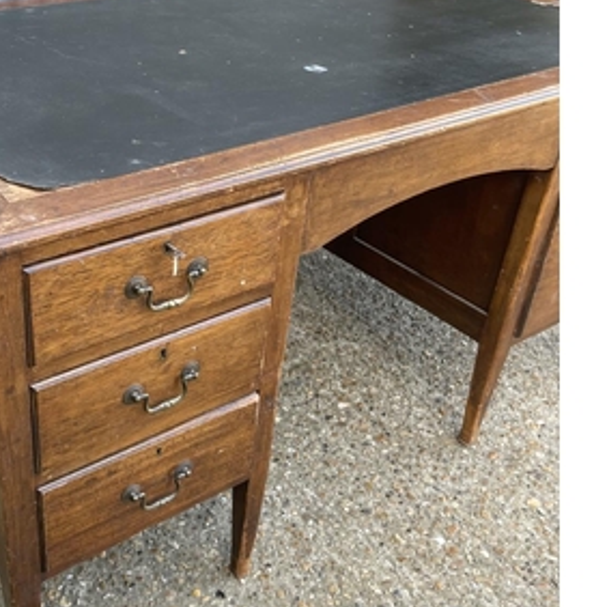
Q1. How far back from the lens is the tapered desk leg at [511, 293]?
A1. about 2.371 meters

